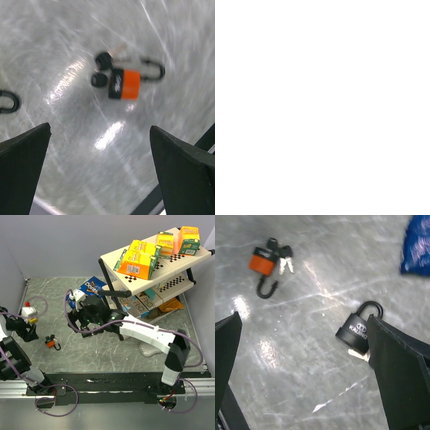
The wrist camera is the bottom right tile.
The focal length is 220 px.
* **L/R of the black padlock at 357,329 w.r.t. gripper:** right
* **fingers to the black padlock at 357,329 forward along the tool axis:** 105 mm
